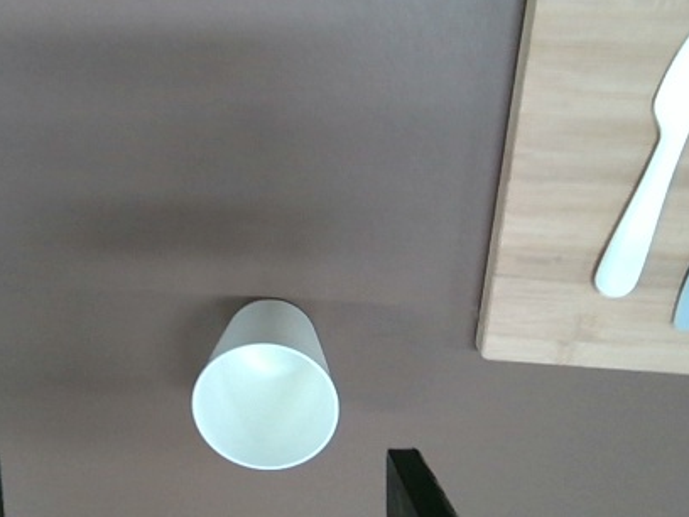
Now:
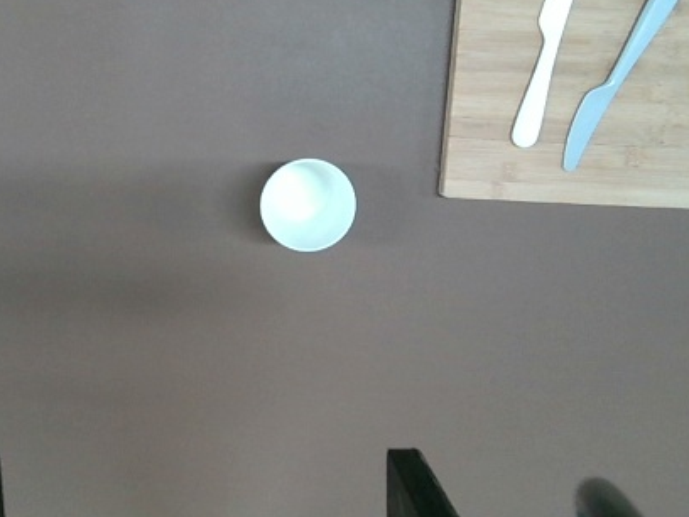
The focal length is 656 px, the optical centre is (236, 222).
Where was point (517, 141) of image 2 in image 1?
[603, 286]
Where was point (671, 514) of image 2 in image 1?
out of view
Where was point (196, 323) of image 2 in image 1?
[132, 496]
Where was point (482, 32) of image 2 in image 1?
[557, 121]
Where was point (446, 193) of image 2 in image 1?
[486, 353]
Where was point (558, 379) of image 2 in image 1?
out of view
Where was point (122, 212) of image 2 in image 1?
[23, 355]
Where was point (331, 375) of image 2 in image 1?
out of view
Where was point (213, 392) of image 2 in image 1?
out of view
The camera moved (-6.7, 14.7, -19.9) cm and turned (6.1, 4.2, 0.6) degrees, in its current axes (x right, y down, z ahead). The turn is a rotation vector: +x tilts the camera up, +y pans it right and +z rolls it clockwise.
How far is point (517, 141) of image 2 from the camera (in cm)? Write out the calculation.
Match in image 1: (603, 286)
Lens distortion: small
With the camera's turn undone = (603, 286) rotated by (-6.1, -4.2, -0.6) degrees = (548, 350)
Shift in y = 350 - 141 = 209 px
Pixels from centre = 350 - 222 = 128 px
Depth = (focal length * move down - pixels from centre * move ahead) / shift = (656 * 14.7 - 128 * (-19.9)) / 209 = (9643.2 - (-2547.2)) / 209 = 12190.4 / 209 = 58.3 cm
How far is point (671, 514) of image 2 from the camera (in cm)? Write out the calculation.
Match in image 1: out of view, so can't triangulate
Depth ~ 66.1 cm
